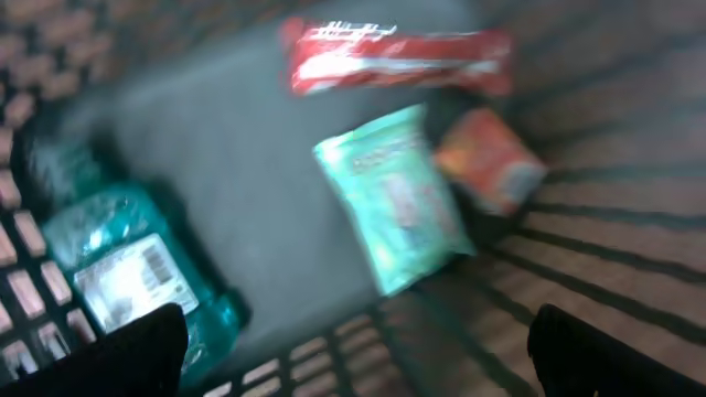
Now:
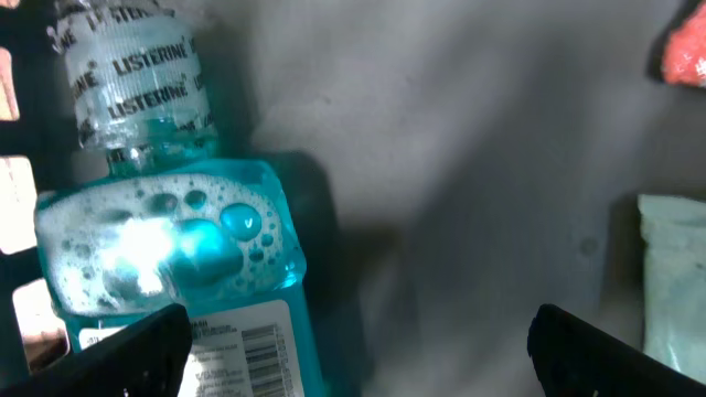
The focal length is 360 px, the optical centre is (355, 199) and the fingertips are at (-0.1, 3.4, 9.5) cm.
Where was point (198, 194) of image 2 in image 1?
[104, 199]
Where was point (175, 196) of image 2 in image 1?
[98, 206]
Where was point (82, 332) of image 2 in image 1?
[74, 278]
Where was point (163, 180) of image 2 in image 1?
[91, 201]
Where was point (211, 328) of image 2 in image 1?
[126, 254]
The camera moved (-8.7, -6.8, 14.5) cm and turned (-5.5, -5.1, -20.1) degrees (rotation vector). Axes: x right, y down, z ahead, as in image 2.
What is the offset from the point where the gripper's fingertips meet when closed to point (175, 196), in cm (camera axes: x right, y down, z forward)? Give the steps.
In image 1: (98, 206)
Lens distortion: small
Corrected for the turn = (98, 206) rotated by (5.5, 5.1, 20.1) degrees = (158, 93)
Shift in y = 93 − 196 = -103 px
Pixels from centre = 93 − 199 = -106 px
Depth = (focal length × move down − pixels from centre × move ahead) ÷ shift = (360 × (-6.8) − (-106) × 14.5) ÷ (-103) = (-2448 − (-1537)) ÷ (-103) = -911 ÷ (-103) = 8.8 cm
Right of the camera = (x − centre x) × depth ÷ focal length = (175 − 355) × 8.8 ÷ 360 = -4.4 cm
Down from the camera = (y − centre y) × depth ÷ focal length = (196 − 199) × 8.8 ÷ 360 = -0.1 cm
Offset = (right, down, depth) − fingertips = (-4.4, -0.1, 8.8) − (-0.1, 3.4, 9.5) = (-4.3, -3.5, -0.7) cm
Between the fingers? no
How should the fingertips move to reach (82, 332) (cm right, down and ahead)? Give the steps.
In image 1: (74, 278)
Lens distortion: small
Corrected for the turn = (74, 278) rotated by (5.5, 5.1, 20.1) degrees = (119, 151)
Shift in y = 151 − 332 = -181 px
Pixels from centre = 151 − 199 = -48 px
Depth = (focal length × move down − pixels from centre × move ahead) ÷ shift = (360 × (-6.8) − (-48) × 14.5) ÷ (-181) = (-2448 − (-696)) ÷ (-181) = -1752 ÷ (-181) = 9.7 cm
Right of the camera ≈ -7.5 cm
Down from the camera ≈ 3.6 cm
Offset = (right, down, depth) − fingertips = (-7.5, 3.6, 9.7) − (-0.1, 3.4, 9.5) = (-7.4, 0.2, 0.2) cm
Between the fingers? no
